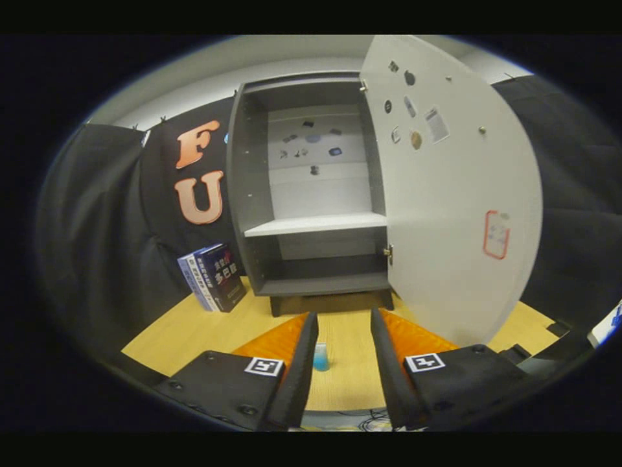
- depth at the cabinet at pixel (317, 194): 79.6 cm
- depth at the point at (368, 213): 74.4 cm
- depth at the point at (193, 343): 46.4 cm
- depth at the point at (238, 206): 50.6 cm
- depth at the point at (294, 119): 75.4 cm
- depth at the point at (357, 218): 59.5 cm
